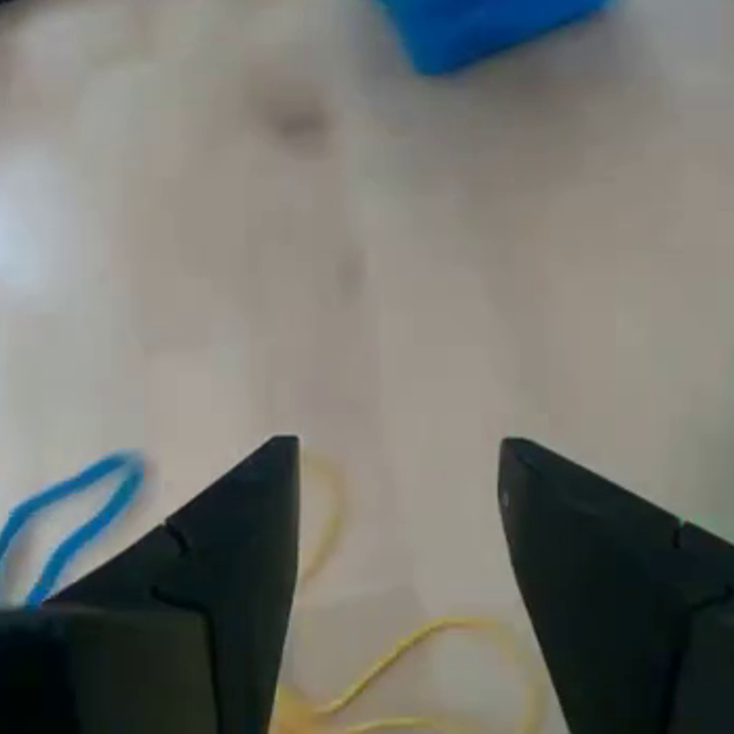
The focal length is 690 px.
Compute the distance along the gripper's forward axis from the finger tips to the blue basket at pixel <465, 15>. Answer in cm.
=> Roughly 21.7 cm ahead of the tips.
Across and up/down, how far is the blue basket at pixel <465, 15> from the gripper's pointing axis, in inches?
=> Move 1.5 in right and 3.4 in up.
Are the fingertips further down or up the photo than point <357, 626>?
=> The fingertips are further up in the photo.
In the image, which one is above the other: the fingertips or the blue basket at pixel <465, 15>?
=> The blue basket at pixel <465, 15> appears above the fingertips in the image.
